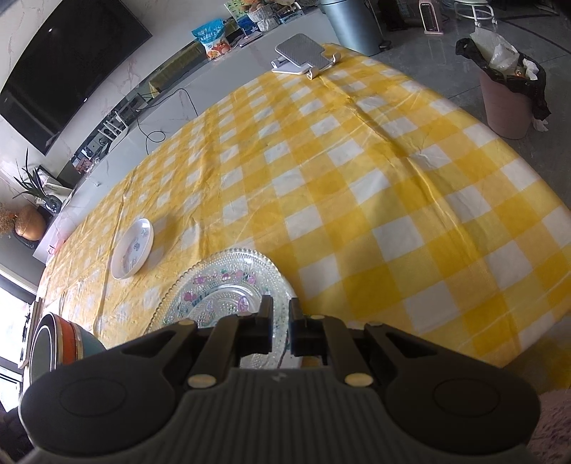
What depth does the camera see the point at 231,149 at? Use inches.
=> 13.5in.
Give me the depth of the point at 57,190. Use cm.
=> 152.8cm.
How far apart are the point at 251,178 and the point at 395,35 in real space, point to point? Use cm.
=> 154.1cm.
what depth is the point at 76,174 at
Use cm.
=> 161.7cm.
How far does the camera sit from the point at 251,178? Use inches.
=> 11.3in.
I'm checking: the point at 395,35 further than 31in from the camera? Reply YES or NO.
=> YES.
